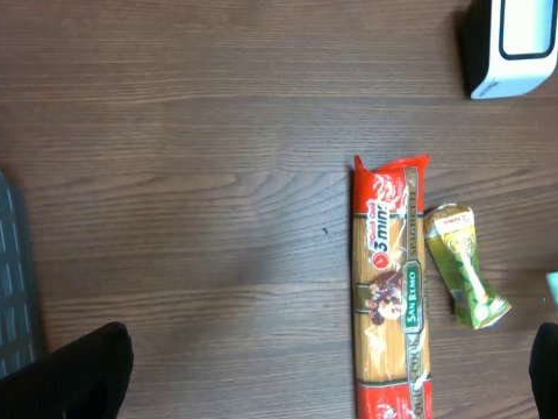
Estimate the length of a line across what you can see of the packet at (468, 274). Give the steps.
Real span ≈ 14.1 cm
Edges: (440, 206), (489, 325)
Apparent span = √((489 − 440)² + (325 − 206)²) = 129 px
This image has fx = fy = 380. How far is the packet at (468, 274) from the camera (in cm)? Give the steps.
Distance from the camera = focal length × real span ÷ apparent span = 380 × 14.1 ÷ 129 = 41.5 cm
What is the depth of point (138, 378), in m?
0.390
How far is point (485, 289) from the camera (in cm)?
40.2
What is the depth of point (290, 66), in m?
0.442
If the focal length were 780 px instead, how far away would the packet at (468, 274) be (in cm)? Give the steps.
Distance from the camera = focal length × real span ÷ apparent span = 780 × 14.1 ÷ 129 = 85.3 cm
